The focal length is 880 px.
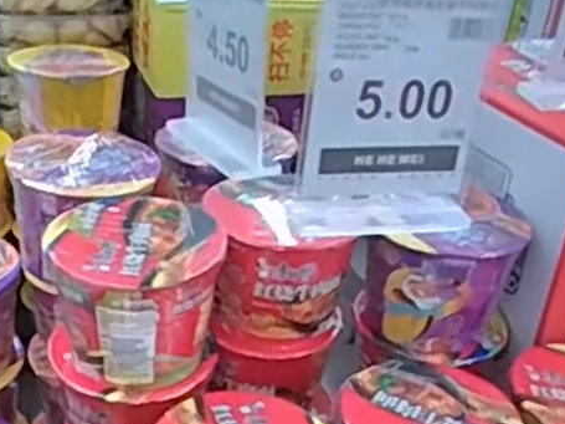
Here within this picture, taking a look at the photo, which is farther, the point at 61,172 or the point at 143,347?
the point at 61,172

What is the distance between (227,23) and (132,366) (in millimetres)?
313

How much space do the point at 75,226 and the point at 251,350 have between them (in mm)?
181

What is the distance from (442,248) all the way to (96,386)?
29.2 centimetres

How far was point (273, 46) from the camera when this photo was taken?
1.063 m

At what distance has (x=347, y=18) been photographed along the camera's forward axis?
64.2cm

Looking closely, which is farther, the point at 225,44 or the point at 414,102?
the point at 225,44

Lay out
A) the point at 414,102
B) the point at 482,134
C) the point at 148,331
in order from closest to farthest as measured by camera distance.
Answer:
the point at 148,331, the point at 414,102, the point at 482,134

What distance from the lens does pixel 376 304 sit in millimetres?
771

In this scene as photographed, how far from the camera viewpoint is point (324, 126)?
676 mm

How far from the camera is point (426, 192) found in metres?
0.739

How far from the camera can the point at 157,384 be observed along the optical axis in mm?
649

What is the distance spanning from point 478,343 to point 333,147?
222mm

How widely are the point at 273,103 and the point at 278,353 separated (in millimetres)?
365

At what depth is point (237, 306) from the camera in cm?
71.3

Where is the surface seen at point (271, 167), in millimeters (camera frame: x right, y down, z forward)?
(-11, -39, 785)

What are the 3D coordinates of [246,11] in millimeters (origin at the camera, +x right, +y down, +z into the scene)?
(-31, -162, 734)

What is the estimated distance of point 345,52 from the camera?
2.158 feet

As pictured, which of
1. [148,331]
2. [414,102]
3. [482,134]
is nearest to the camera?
[148,331]

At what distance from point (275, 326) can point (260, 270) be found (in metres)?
0.055

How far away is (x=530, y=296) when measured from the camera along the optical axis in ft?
2.549

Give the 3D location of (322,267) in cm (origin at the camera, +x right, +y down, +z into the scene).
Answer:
(3.2, 4.6, 71.3)
